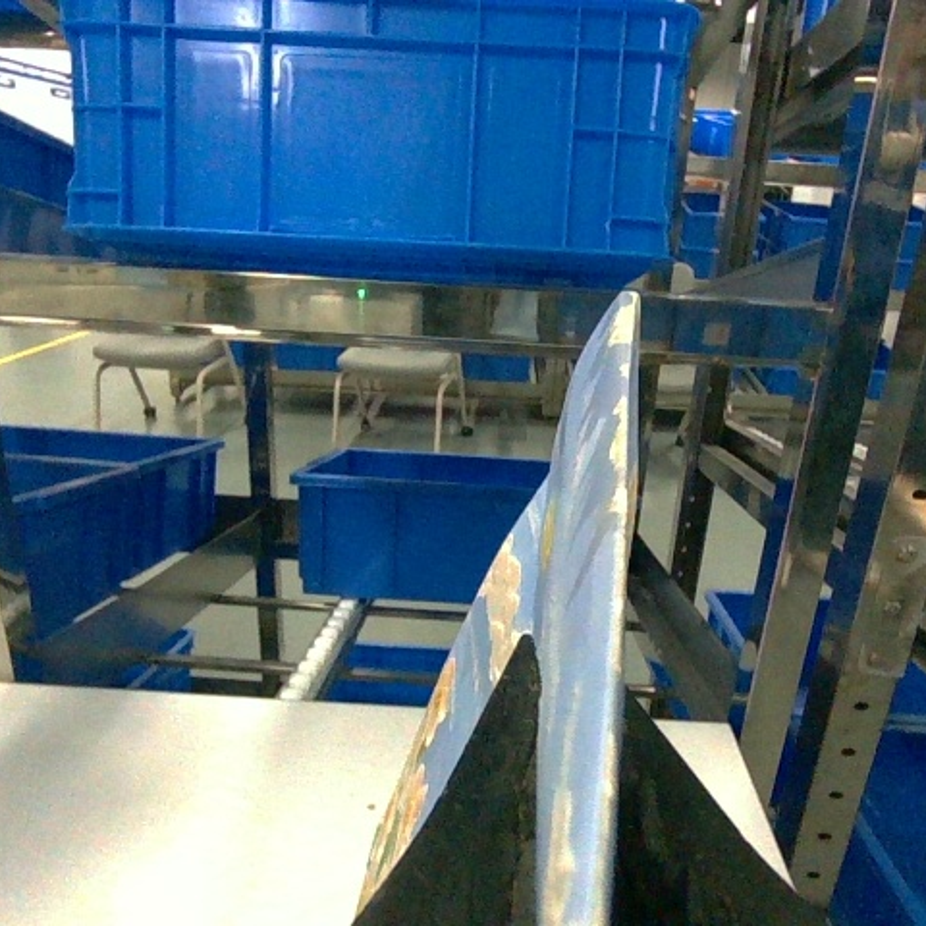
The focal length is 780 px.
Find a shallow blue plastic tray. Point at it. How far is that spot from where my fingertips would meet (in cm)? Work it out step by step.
Where the fingertips would meet: at (559, 653), depth ≈ 10.1 cm
Shallow blue plastic tray: at (436, 139), depth ≈ 50.3 cm
Forward = object depth - fingertip depth = 50.3 - 10.1 = 40.2 cm
Right of the fingertips ≈ -4.4 cm
Down from the fingertips ≈ -24.4 cm
Total distance = √(forward² + right² + down²) = √(40.2² + (-4.4)² + (-24.4)²) = 47.2 cm
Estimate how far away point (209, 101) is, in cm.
50.2
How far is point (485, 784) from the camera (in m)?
0.071
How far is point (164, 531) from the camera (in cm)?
114.9
